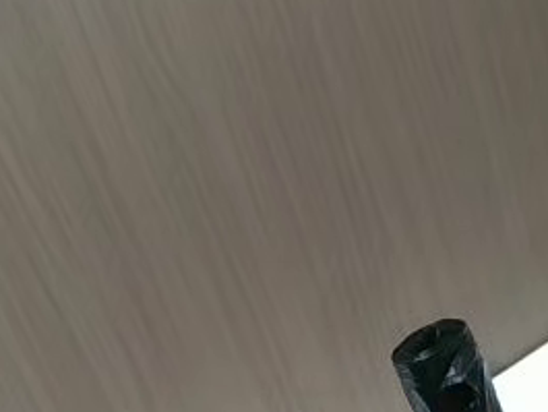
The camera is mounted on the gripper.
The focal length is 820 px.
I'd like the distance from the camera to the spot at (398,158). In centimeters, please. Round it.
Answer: 60 cm
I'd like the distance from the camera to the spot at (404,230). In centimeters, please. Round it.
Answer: 62 cm
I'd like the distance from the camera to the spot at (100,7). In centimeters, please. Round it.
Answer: 51 cm
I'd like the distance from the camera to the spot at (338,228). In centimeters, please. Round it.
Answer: 59 cm
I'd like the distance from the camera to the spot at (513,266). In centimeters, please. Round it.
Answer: 66 cm
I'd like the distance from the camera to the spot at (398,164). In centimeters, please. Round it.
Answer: 61 cm
